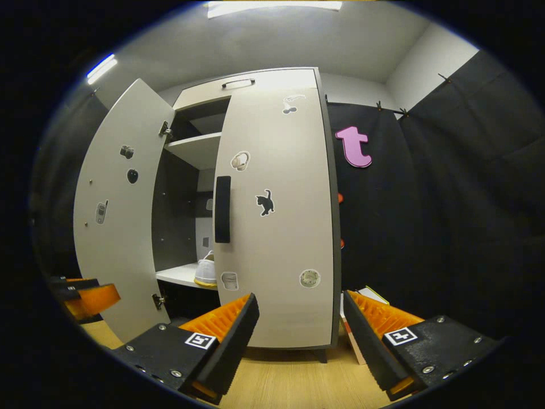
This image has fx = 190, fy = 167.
Between the surface at (325, 300) and the surface at (421, 190), what's the distance? Report lengths in centimetres. Reply in plain English.
It comes to 89 cm.
Tell me the distance from the viewpoint to the surface at (297, 147). Report lengths in centimetres. Reply in plain English.
Estimated at 39 cm.
From the camera, how far is the surface at (299, 255)? Report lengths in centimetres. Reply in plain English.
Maybe 36 cm.
Give me the depth of the surface at (332, 264). Report lengths in centimetres. Reply in plain English.
That's 35 cm.
The surface at (325, 300) or the surface at (421, 190): which one is nearer the camera? Reply in plain English.
That's the surface at (325, 300).
What's the camera depth reading for the surface at (302, 302)? Report lengths in centimetres. Reply in plain English.
The camera is 34 cm from the surface at (302, 302).
how far away is the surface at (322, 277) from the camera in this shot
Report lengths in centimetres. Reply in plain English.
About 34 cm.
